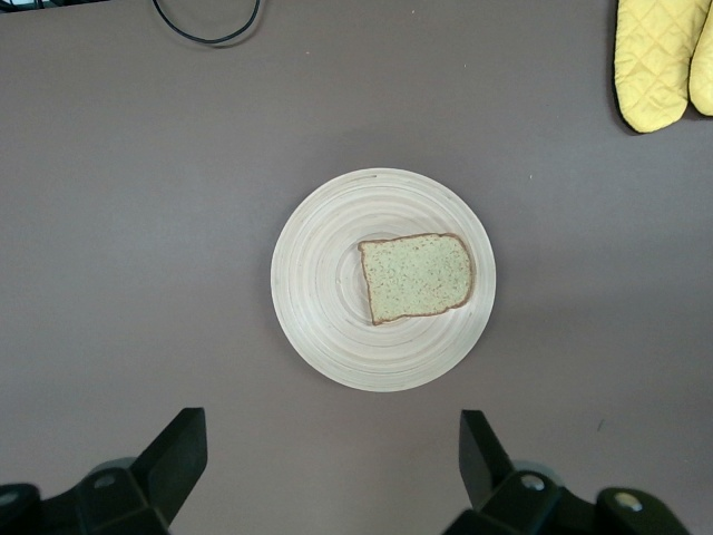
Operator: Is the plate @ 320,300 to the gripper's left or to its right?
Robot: Left, judging by the image.
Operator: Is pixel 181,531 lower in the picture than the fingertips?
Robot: Yes.
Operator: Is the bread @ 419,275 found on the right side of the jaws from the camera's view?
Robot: yes
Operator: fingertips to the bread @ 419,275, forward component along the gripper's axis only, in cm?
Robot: 42.5 cm in the pointing direction.
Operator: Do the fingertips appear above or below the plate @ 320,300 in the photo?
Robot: In the photo, the fingertips are below the plate @ 320,300.
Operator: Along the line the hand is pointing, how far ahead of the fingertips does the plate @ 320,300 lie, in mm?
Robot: Around 443 mm forward.
